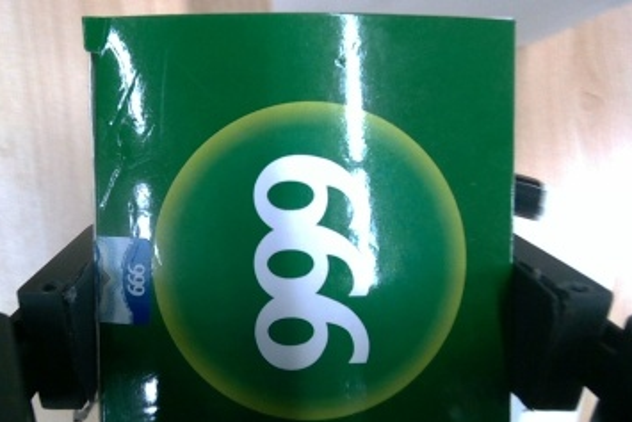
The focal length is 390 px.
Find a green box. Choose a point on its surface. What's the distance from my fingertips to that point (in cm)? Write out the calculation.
Where the fingertips would meet: pixel (289, 235), depth ≈ 11.2 cm
Green box: pixel (303, 132), depth ≈ 6.9 cm
Forward = object depth - fingertip depth = 6.9 - 11.2 = -4.3 cm
Right of the fingertips ≈ -0.1 cm
Down from the fingertips ≈ -2.1 cm
Total distance = √(forward² + right² + down²) = √((-4.3)² + (-0.1)² + (-2.1)²) = 4.8 cm
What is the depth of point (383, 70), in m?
0.068
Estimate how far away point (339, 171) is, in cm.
6.9
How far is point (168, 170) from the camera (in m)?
0.069
